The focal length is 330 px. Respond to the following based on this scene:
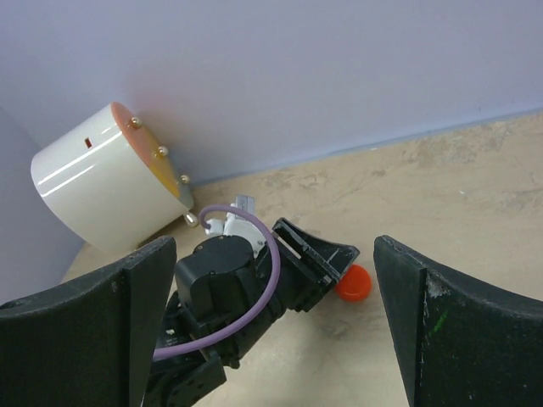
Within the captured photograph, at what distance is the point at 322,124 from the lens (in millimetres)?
635

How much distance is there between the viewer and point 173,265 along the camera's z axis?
146 mm

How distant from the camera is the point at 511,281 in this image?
1.253ft

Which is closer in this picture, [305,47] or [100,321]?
[100,321]

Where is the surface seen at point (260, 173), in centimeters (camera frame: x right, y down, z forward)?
(-3.5, -7.3, 71.0)

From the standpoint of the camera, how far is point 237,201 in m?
0.41

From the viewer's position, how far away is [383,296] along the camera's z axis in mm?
138

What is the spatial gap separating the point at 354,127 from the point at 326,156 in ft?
0.25

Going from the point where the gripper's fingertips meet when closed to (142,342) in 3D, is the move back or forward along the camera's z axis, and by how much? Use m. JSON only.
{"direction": "back", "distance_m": 0.037}

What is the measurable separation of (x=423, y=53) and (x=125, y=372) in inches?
22.57

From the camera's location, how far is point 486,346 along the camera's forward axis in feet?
0.23

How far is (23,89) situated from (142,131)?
0.29 meters

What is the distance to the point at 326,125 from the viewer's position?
636mm

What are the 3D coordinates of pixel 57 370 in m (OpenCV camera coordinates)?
(-0.047, 0.034, 0.070)

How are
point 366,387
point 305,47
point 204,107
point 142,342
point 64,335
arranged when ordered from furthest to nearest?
1. point 204,107
2. point 305,47
3. point 366,387
4. point 142,342
5. point 64,335

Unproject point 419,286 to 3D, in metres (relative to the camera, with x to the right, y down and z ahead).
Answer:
(0.044, 0.024, 0.103)

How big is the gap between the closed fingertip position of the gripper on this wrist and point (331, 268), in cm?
24.2

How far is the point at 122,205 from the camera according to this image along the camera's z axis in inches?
21.90

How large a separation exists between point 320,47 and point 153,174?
33.9 cm

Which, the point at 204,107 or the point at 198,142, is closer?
the point at 204,107

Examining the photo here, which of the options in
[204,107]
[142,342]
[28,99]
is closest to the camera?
[142,342]

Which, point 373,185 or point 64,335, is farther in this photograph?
point 373,185

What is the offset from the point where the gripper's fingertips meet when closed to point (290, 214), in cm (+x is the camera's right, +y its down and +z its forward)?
(2.5, -0.5, 44.4)

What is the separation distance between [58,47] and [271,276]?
0.59 meters

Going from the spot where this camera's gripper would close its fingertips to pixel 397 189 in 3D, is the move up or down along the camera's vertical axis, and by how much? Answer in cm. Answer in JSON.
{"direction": "up", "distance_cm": 4.6}

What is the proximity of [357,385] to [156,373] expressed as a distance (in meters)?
0.23

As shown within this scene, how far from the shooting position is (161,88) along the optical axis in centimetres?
62.9
